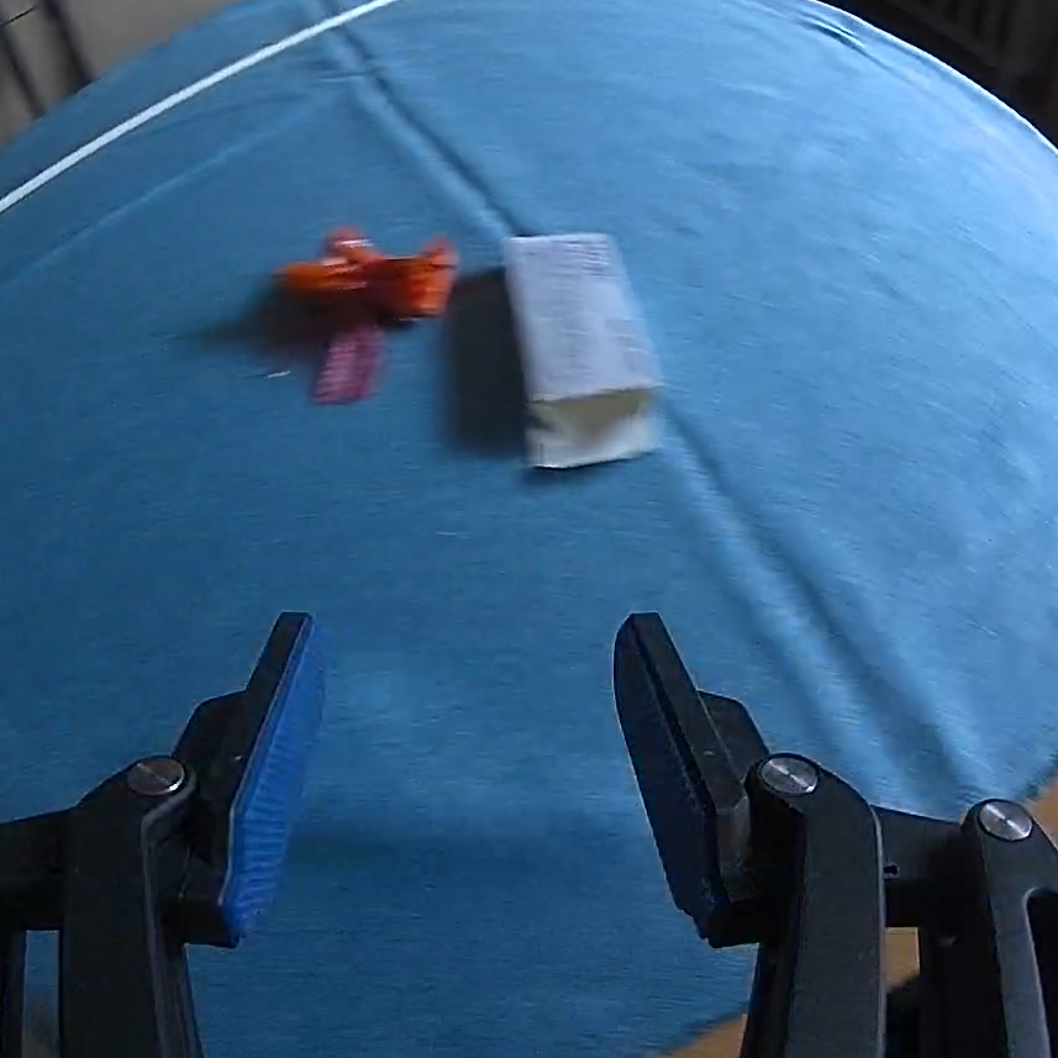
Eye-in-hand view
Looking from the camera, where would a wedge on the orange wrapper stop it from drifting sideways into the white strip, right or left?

Left

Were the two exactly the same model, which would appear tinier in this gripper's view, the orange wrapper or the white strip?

The white strip

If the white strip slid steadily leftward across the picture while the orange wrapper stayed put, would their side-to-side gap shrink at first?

No

